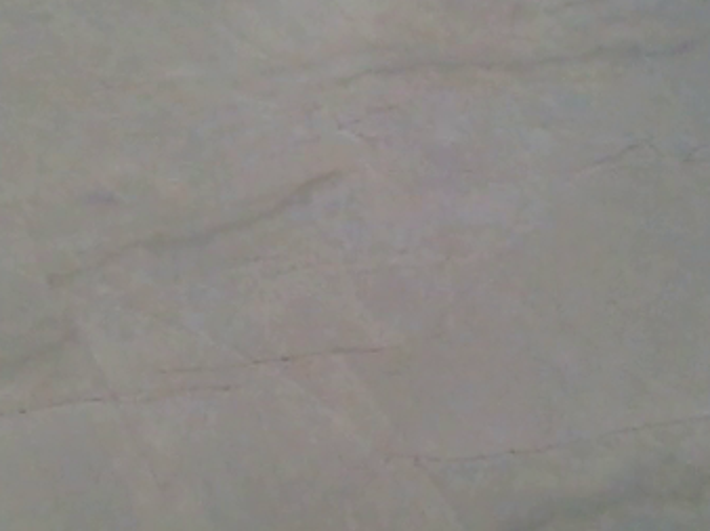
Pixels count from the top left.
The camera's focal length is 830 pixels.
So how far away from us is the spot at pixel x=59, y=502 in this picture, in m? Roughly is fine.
Approximately 0.18 m

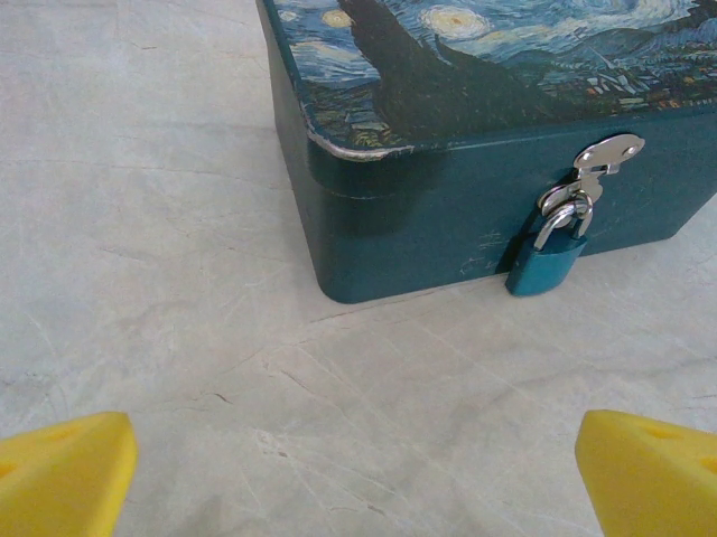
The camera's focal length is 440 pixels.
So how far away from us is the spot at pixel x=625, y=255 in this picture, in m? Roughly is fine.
Approximately 0.19 m

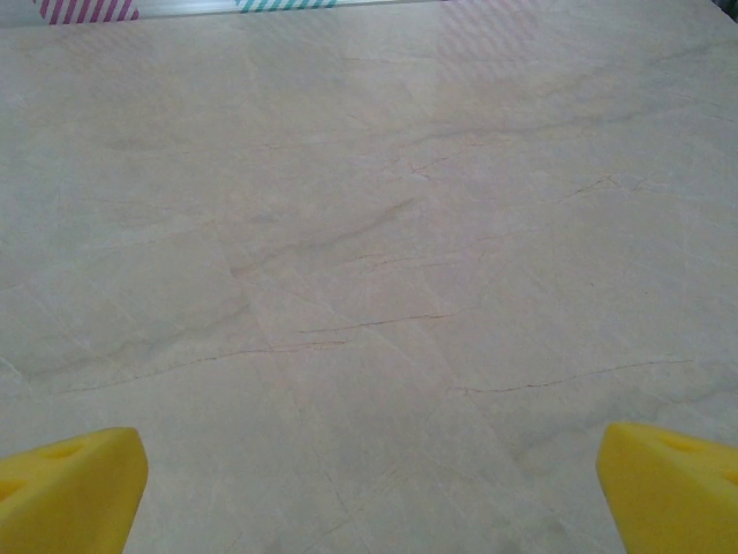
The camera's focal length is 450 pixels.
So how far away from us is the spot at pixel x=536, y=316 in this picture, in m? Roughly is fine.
Approximately 0.18 m

